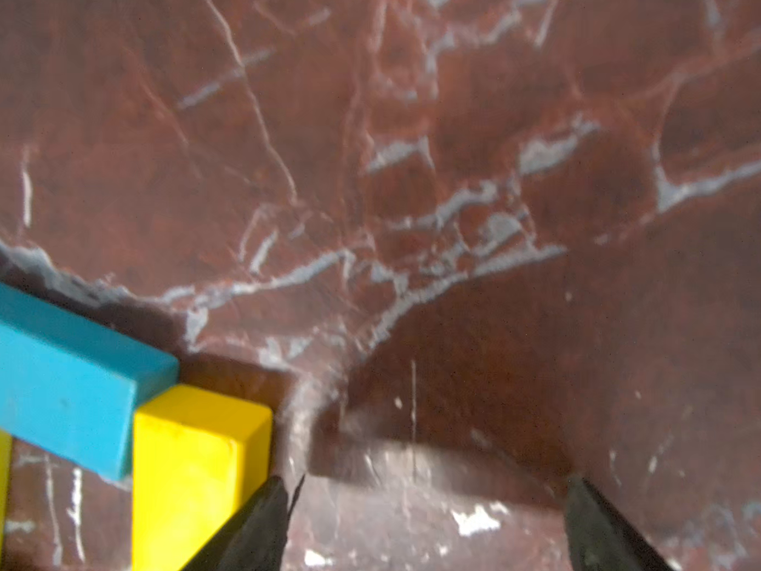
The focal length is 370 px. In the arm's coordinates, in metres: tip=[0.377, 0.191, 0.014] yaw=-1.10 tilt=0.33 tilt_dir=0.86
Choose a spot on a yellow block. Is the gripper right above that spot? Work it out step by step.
Yellow block: pixel (203, 433)
Where the gripper would land: (428, 476)
Error right in the picture ~ -0.054 m
Error up in the picture ~ 0.016 m
Picture right, in the arm's axes = (cos(yaw), sin(yaw)) = (cos(-1.10), sin(-1.10)) = (0.454, -0.891)
Picture up, in the arm's axes = (-sin(yaw), cos(yaw)) = (0.891, 0.454)
Move = error right * picture right + error up * picture up = -0.054 * (0.454, -0.891) + 0.016 * (0.891, 0.454) = (-0.010, 0.055) m
New position = tip + move = (0.377, 0.191) + (-0.010, 0.055) = (0.367, 0.246) m
Length of the move = sqrt((-0.010)**2 + 0.055**2) = 0.056 m
Lined up (within 0.02 m)? 0.056 >= 0.02, so no
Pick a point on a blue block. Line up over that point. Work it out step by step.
Blue block: pixel (42, 373)
Where the gripper would land: (428, 476)
Error right in the picture ~ -0.097 m
Error up in the picture ~ 0.028 m
Picture right, in the arm's axes = (cos(yaw), sin(yaw)) = (cos(-1.10), sin(-1.10)) = (0.454, -0.891)
Picture up, in the arm's axes = (-sin(yaw), cos(yaw)) = (0.891, 0.454)
Move = error right * picture right + error up * picture up = -0.097 * (0.454, -0.891) + 0.028 * (0.891, 0.454) = (-0.019, 0.099) m
New position = tip + move = (0.377, 0.191) + (-0.019, 0.099) = (0.358, 0.290) m
Length of the move = sqrt((-0.019)**2 + 0.099**2) = 0.101 m
Lined up already (within 0.02 m)? 0.101 >= 0.02, so no
